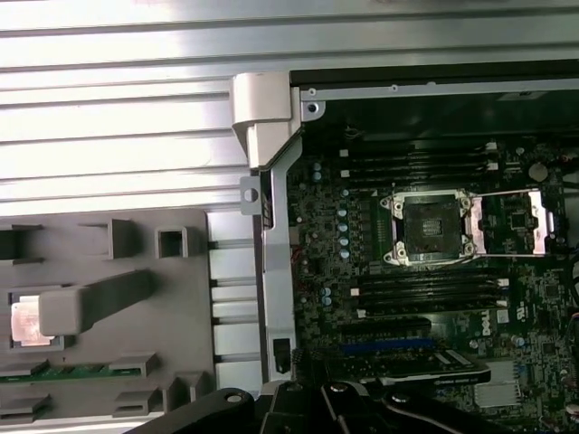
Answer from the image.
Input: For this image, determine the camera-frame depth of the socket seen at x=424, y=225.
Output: ~0.362 meters
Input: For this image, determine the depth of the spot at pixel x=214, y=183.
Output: ~0.380 meters
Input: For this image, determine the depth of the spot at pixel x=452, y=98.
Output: ~0.226 meters
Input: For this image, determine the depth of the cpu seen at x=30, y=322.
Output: ~0.350 meters
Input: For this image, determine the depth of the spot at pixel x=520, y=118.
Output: ~0.299 meters
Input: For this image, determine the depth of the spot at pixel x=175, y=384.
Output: ~0.348 meters
